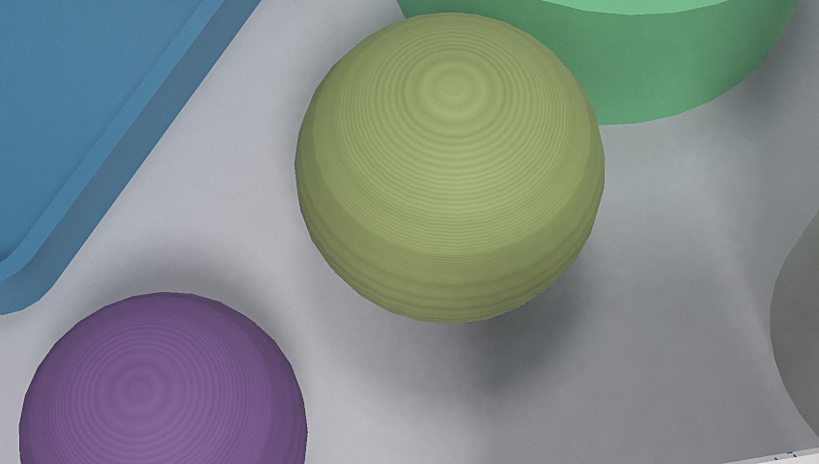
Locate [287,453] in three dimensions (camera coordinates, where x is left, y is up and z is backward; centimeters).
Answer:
(2.3, -4.3, -24.3)

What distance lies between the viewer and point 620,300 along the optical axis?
297 mm

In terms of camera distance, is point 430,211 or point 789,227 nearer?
point 430,211

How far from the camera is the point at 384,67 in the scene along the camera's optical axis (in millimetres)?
250

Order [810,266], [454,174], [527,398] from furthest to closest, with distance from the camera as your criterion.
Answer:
[527,398] > [810,266] > [454,174]

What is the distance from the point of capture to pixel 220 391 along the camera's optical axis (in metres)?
0.23

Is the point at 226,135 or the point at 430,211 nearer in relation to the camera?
the point at 430,211

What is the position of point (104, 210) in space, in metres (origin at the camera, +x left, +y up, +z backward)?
(0.074, 0.005, -0.306)

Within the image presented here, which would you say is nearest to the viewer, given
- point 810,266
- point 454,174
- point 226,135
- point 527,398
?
point 454,174

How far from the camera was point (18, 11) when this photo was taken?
12.92 inches

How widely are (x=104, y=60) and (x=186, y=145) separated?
32mm

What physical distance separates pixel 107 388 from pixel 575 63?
13.1cm

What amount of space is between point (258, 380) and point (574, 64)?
10.9cm

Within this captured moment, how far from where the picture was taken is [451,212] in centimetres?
24.2

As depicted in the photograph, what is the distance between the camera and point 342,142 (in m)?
0.25

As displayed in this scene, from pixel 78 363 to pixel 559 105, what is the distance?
10.5cm

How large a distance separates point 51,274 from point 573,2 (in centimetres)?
13.5

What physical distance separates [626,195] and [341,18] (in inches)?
3.45

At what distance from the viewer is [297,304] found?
29.7cm

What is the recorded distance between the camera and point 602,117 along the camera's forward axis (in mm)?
314

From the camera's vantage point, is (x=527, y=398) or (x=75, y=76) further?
(x=75, y=76)

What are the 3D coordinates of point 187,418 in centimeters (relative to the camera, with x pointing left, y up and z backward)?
(4.0, -3.4, -22.9)

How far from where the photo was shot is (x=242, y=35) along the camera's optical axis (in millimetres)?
329
